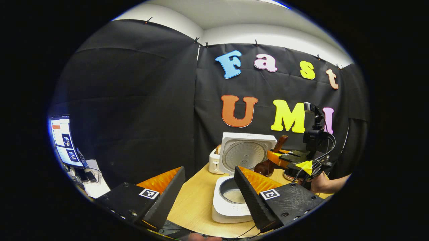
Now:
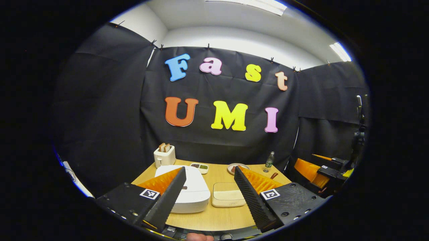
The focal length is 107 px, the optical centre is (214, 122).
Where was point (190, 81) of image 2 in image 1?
[247, 78]
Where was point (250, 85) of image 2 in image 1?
[307, 83]
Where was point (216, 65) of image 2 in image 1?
[270, 61]
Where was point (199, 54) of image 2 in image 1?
[249, 50]
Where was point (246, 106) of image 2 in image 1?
[305, 106]
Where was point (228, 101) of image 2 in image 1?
[287, 100]
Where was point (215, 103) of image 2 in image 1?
[275, 102]
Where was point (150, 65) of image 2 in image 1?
[199, 63]
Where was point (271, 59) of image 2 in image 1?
[317, 55]
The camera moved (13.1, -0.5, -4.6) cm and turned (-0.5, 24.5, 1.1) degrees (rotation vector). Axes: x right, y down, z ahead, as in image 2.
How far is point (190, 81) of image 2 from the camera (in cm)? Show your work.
In image 1: (247, 78)
Lens distortion: too large to triangulate
Depth by eye ≈ 90.8 cm
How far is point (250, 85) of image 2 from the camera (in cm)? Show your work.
In image 1: (307, 83)
Lens distortion: too large to triangulate
Depth by eye ≈ 94.0 cm
